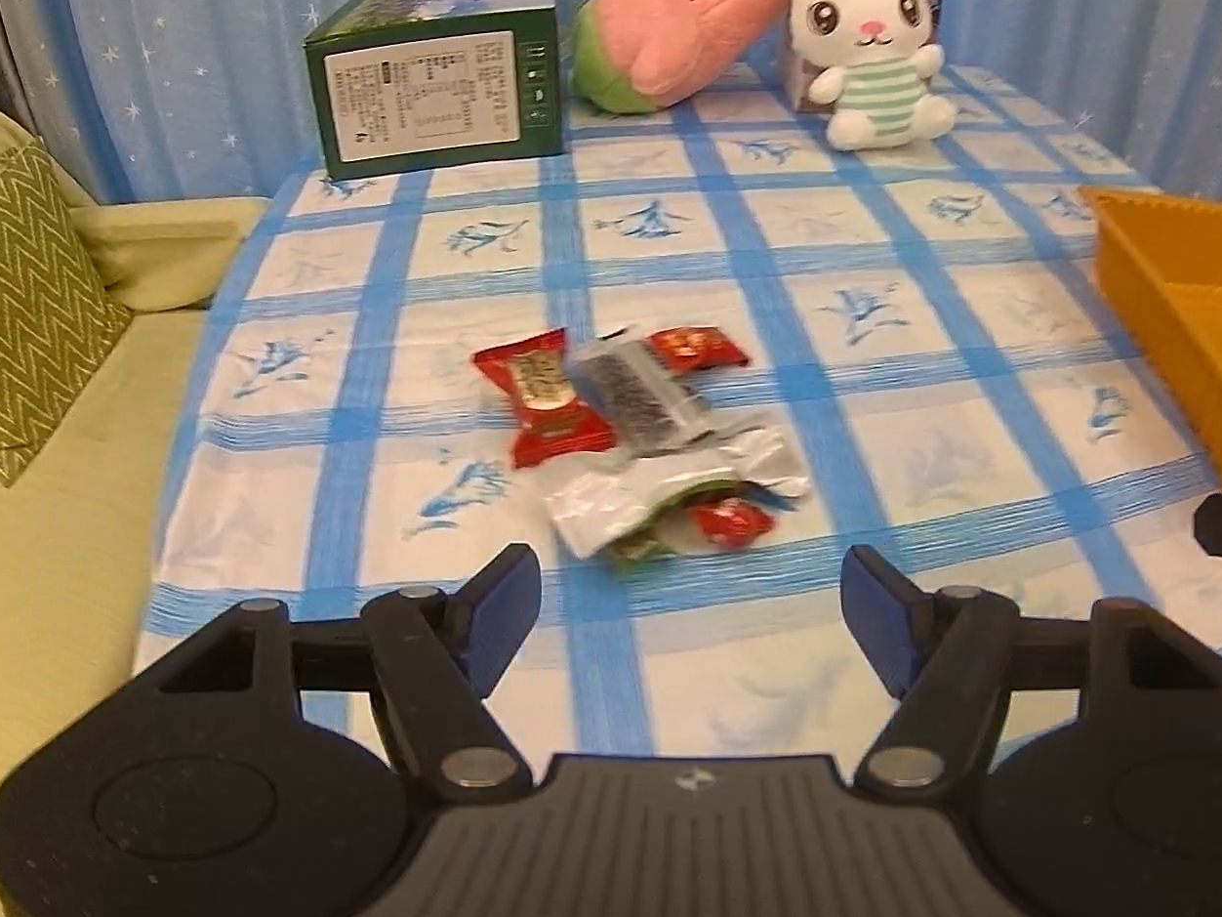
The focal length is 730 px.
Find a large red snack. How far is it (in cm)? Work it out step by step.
Location: (682, 348)
Edge pixels: (655, 353), (734, 343)
Span in the image = √((734 - 655)² + (353 - 343)²) = 80 px
True span ≈ 4.3 cm
Depth = focal length · true span / span in the image = 730 · 4.3 / 80 = 39.2 cm
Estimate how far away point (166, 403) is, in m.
0.819
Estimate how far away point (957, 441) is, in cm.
36.3
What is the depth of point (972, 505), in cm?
33.2
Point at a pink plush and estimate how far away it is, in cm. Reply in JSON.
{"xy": [672, 25], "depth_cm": 58.3}
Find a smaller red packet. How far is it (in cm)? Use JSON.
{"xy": [557, 422], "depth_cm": 33.7}
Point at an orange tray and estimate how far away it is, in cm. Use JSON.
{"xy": [1213, 290], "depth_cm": 48.4}
